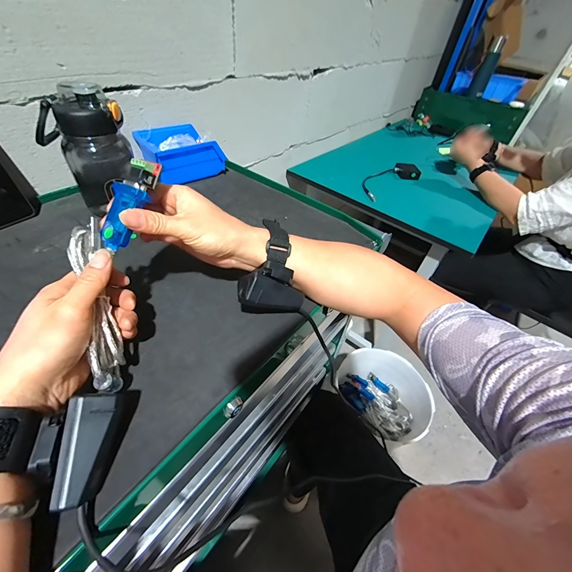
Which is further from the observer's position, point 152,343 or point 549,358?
point 152,343

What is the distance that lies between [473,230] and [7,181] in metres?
1.099

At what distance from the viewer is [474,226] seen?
777 millimetres

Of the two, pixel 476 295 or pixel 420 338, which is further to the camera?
pixel 476 295

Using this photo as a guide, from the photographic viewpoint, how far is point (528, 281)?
3.351ft

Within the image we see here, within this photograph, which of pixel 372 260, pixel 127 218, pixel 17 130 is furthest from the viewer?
pixel 17 130

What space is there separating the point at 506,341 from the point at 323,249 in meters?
0.194

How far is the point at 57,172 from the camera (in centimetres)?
45.9

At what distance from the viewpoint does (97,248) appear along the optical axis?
0.250m

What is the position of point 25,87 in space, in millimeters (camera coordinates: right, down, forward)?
(-363, -277, 386)

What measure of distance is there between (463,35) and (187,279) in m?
1.893

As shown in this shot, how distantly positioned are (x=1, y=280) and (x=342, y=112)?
110.5 cm

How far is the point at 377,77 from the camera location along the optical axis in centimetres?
111.4

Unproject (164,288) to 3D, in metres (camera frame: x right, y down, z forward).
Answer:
(-0.154, 0.003, 0.354)

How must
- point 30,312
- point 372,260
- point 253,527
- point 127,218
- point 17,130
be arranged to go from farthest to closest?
point 253,527 → point 17,130 → point 372,260 → point 127,218 → point 30,312

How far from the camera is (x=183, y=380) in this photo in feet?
0.892

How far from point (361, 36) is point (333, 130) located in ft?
0.921

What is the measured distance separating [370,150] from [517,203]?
1.908ft

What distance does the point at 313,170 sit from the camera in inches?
37.10

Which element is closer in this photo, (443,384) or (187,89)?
(443,384)

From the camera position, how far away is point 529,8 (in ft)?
5.763

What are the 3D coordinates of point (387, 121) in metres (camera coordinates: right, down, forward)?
(0.496, -0.809, 1.382)

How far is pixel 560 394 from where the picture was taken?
20.5 cm
